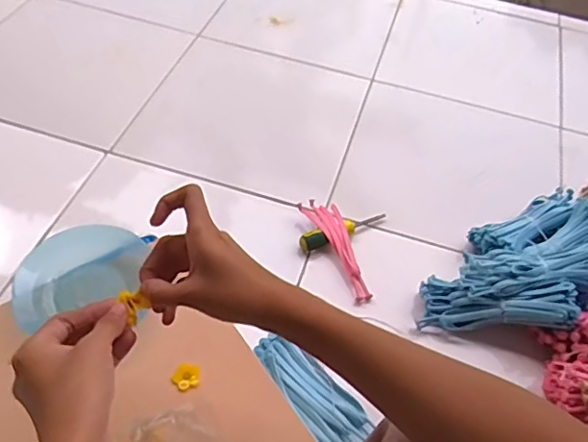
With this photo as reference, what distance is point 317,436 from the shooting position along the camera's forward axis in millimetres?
688

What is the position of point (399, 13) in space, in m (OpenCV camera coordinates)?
(0.266, -0.523, 1.413)

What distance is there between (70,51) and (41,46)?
2.22 inches

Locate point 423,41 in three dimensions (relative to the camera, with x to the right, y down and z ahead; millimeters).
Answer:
(330, -458, 1429)

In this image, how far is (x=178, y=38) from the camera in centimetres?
117.6

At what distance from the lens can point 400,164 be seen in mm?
1489

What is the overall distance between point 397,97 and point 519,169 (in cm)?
34.2

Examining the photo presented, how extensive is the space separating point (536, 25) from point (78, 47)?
3.339ft

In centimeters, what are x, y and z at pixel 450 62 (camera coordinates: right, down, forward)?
(39.6, -40.1, 141.7)

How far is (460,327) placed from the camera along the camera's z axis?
0.786 metres

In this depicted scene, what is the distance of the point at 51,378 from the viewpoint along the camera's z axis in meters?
0.324

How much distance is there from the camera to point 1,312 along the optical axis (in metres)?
0.489

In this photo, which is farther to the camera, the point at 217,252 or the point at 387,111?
the point at 387,111

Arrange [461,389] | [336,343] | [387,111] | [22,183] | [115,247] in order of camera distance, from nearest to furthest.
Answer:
[461,389] < [336,343] < [115,247] < [22,183] < [387,111]

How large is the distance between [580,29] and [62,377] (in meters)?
1.373

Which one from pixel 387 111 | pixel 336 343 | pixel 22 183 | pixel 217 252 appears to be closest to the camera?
pixel 336 343

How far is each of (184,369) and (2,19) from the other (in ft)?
3.244

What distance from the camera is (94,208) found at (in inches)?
35.12

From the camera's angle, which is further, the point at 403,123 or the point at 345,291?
the point at 403,123

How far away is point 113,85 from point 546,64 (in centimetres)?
97.3

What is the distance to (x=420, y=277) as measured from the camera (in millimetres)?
847

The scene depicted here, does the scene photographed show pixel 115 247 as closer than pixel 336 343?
No

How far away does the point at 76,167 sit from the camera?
3.106ft
